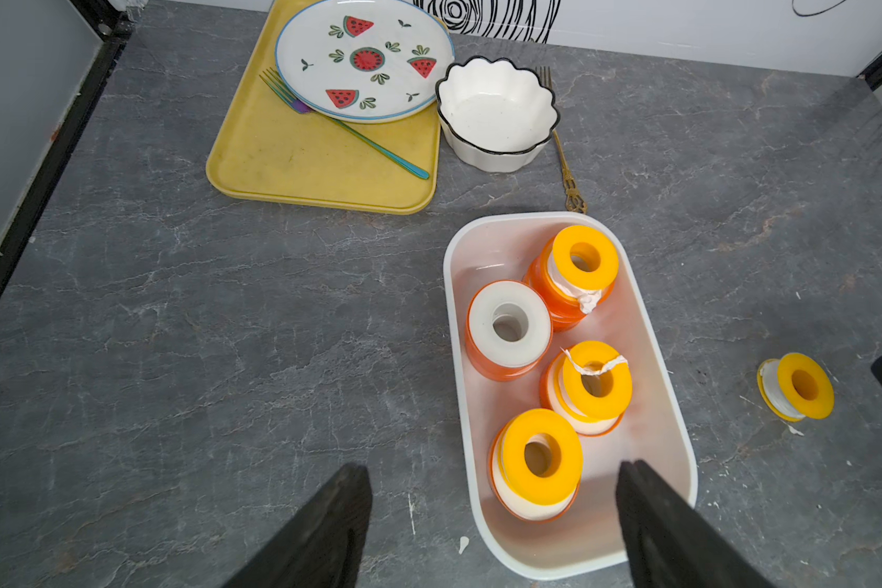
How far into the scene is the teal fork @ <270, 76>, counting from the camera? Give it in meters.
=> Approximately 0.402 m.
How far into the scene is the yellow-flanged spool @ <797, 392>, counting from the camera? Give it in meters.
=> Approximately 0.347 m.
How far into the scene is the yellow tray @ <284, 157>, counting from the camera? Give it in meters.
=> Approximately 0.373 m.
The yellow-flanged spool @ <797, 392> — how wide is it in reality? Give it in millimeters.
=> Approximately 63 mm.
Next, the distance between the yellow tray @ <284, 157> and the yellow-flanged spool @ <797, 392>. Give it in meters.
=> Approximately 0.569 m.
